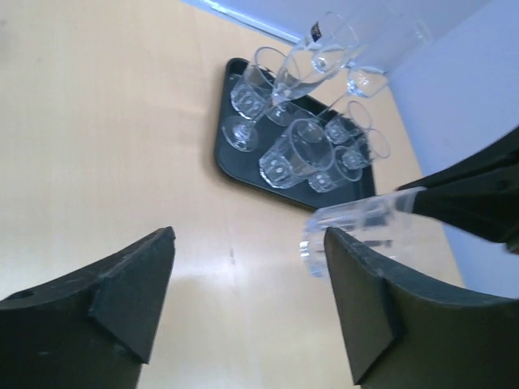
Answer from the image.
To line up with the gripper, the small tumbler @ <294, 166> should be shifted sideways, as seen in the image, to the left.
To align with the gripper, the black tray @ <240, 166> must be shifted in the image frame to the right.
